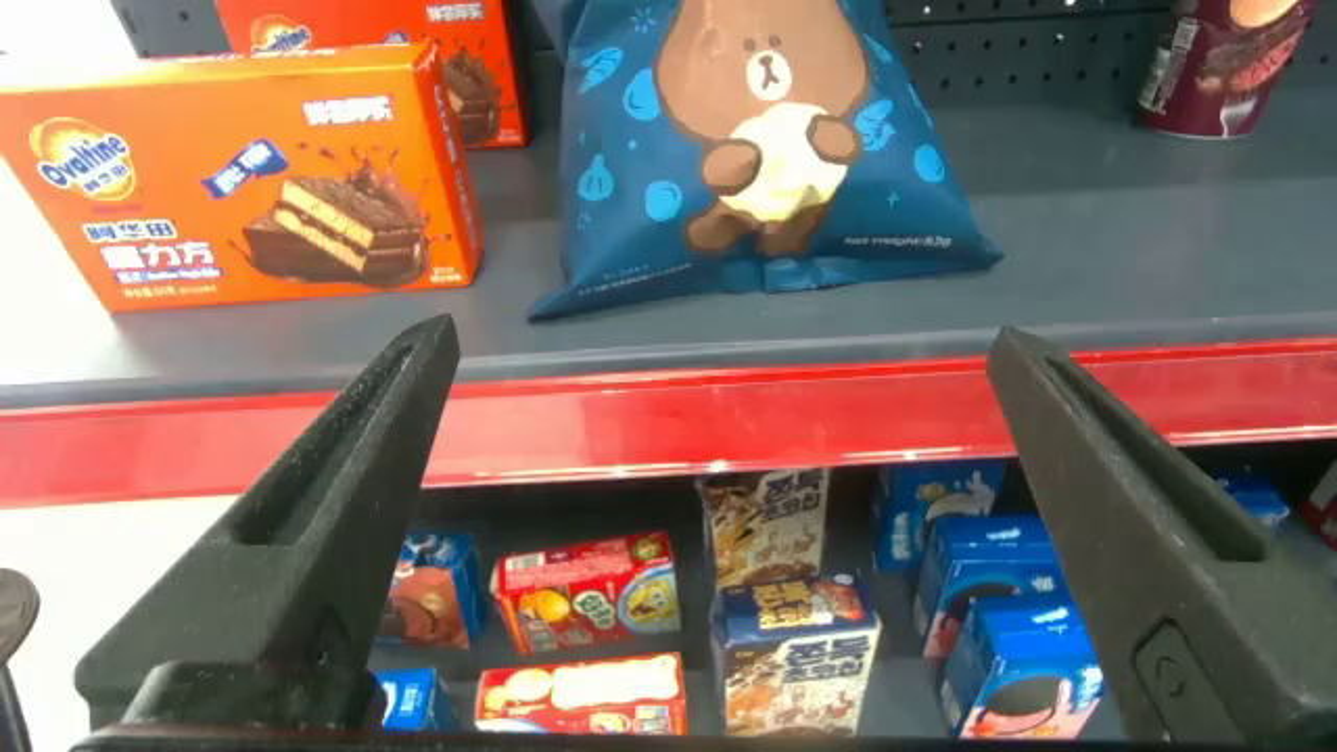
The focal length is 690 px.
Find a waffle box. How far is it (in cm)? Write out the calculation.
Pixel: (239, 178)
Opposite edges: (231, 58), (249, 302)
Size in the image = √((249 − 231)² + (302 − 58)²) = 245 px
Real size ≈ 10.2 cm
Distance from the camera = focal length × real size / size in the image = 690 × 10.2 / 245 = 28.7 cm
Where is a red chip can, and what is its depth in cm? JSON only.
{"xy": [1227, 49], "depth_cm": 39.4}
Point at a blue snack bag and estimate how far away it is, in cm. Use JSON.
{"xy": [759, 178], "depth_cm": 25.7}
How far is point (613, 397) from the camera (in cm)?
24.8
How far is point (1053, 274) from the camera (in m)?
0.298
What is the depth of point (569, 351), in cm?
26.0
